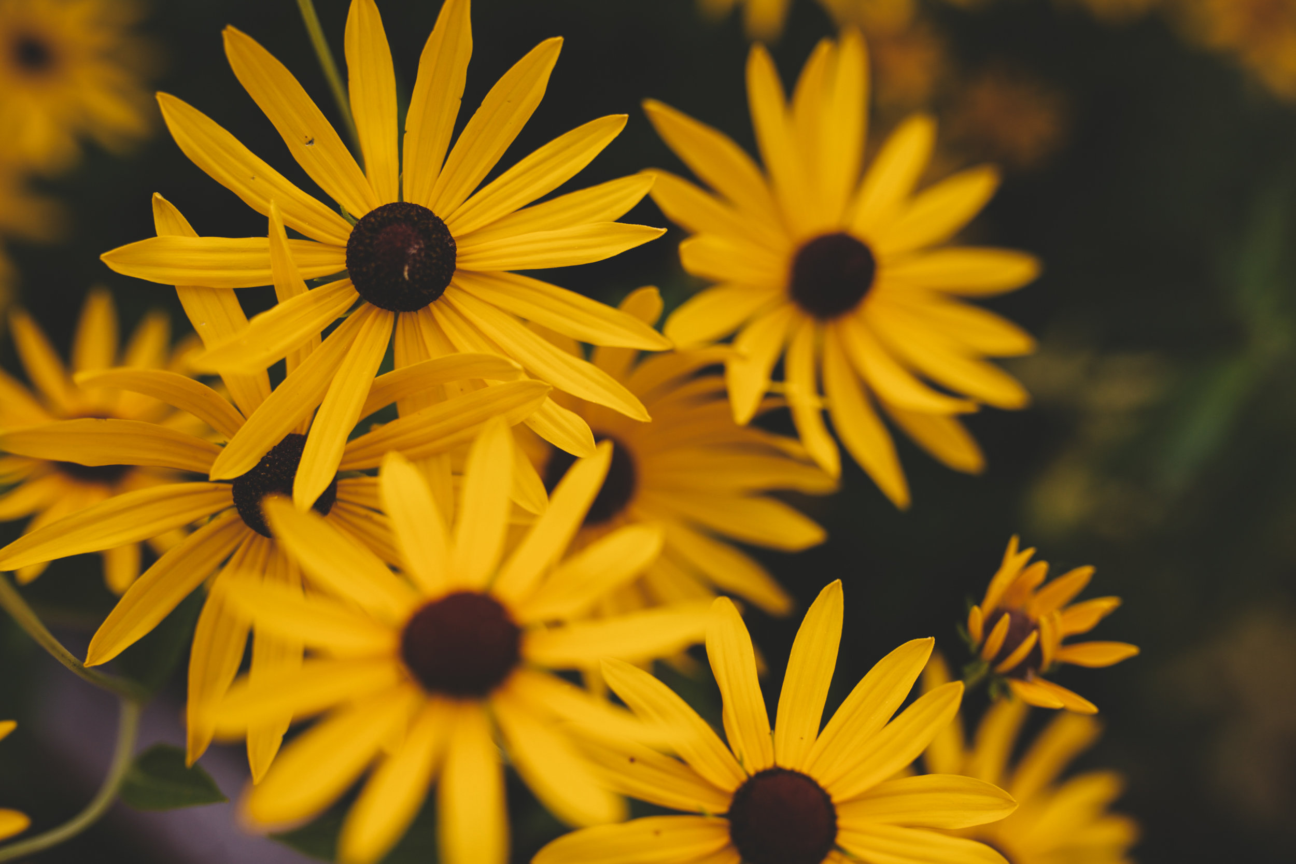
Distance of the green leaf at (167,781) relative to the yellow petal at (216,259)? 3.0 in
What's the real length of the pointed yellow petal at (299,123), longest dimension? 1.3 in
